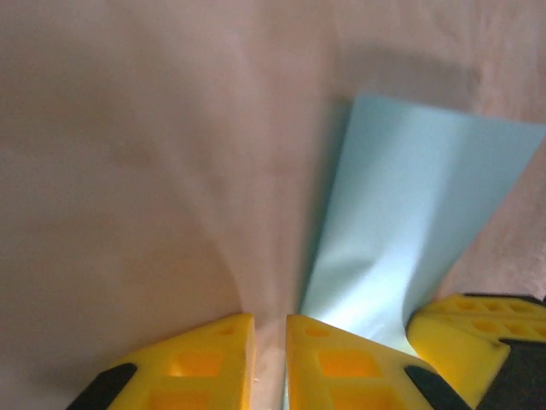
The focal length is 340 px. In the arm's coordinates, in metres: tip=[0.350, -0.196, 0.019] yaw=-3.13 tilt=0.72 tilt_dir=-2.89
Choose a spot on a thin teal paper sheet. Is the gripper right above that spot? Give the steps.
Thin teal paper sheet: at (425, 172)
Spot straight below the gripper: (260, 323)
Offset right in the image ≈ 0.080 m
Offset up in the image ≈ 0.035 m
Image right, in the arm's axes = (cos(yaw), sin(yaw)) = (cos(-3.13), sin(-3.13)) = (-1.000, -0.012)
Image up, in the arm's axes = (-sin(yaw), cos(yaw)) = (0.012, -1.000)
Move = offset right × image right + offset up × image up = 0.080 × (-1.000, -0.012) + 0.035 × (0.012, -1.000) = (-0.080, -0.036) m
Target = tip + move = (0.350, -0.196) + (-0.080, -0.036) = (0.270, -0.232) m
Length of the move = √((-0.080)² + (-0.036)²) = 0.088 m
Lined up (within 0.02 m)? 0.088 ≥ 0.02, so no
